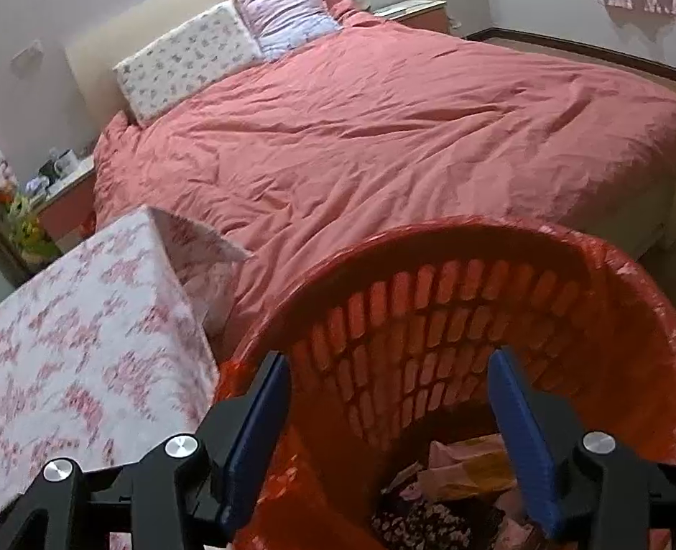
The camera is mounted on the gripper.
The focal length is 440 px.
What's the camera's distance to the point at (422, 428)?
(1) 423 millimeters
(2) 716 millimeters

(1) 423 millimeters

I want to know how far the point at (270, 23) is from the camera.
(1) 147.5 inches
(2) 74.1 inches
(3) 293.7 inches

(2) 74.1 inches

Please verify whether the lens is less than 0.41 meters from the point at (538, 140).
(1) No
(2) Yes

(1) No

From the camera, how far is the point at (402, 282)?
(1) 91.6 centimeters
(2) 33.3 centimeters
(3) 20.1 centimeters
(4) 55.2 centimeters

(2) 33.3 centimeters

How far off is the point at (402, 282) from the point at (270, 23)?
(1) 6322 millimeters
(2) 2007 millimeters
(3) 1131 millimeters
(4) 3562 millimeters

(2) 2007 millimeters

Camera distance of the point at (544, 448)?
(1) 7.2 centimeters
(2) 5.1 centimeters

(1) 7.2 centimeters

